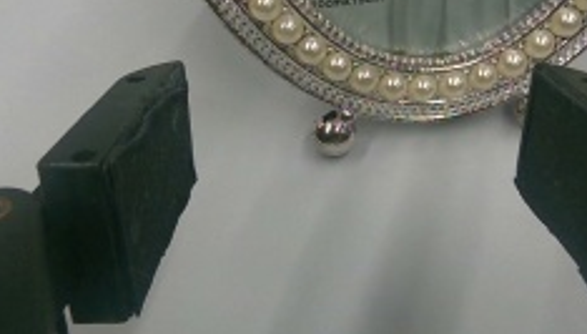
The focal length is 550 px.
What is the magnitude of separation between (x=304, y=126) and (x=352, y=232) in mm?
35

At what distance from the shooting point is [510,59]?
5.36 inches

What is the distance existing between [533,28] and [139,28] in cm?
12.2

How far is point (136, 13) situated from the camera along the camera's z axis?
0.183m

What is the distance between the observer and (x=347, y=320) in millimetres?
131

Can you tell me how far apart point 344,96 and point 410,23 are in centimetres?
2.5

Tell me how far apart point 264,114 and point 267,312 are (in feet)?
0.187

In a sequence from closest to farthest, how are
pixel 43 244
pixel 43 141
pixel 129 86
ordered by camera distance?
pixel 43 244 < pixel 129 86 < pixel 43 141

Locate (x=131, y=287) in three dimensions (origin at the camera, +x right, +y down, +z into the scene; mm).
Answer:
(-22, 17, 78)

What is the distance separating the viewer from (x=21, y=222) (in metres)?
0.073

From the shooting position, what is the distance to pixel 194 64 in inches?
6.73

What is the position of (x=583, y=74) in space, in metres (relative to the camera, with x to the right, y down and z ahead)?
(0.051, -0.016, 0.092)

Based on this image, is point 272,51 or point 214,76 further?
point 214,76

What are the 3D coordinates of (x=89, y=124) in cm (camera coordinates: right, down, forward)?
(-3.0, -0.6, 8.1)

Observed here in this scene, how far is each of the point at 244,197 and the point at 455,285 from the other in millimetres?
58

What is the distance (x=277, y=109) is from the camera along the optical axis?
160 millimetres

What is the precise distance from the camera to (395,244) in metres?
0.138

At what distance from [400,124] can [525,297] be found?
5.6 centimetres

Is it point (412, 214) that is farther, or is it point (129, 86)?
point (412, 214)

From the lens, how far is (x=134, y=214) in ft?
0.259

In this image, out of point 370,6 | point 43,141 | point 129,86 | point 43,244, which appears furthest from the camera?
point 43,141

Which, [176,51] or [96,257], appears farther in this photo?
[176,51]

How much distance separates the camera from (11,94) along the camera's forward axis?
17.0 cm
